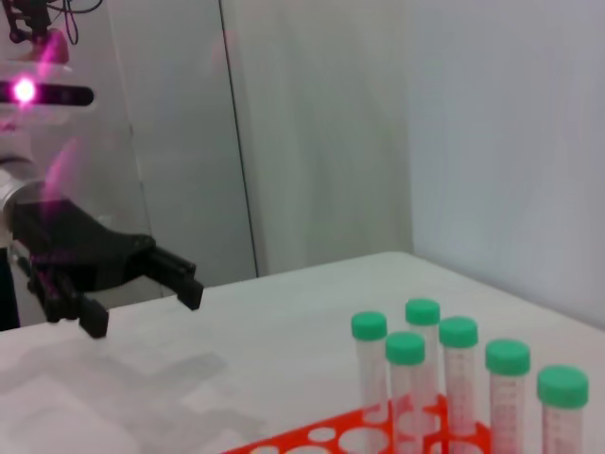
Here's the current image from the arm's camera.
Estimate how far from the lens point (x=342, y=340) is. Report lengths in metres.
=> Approximately 0.625 m
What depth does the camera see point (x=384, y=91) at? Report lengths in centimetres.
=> Approximately 114.4 cm
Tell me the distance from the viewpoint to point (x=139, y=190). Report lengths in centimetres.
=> Approximately 197.5 cm
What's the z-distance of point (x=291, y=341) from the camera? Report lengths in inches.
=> Approximately 24.8 in
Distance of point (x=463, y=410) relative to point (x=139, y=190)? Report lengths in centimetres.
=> Approximately 179.5 cm
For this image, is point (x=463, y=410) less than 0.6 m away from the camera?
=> Yes
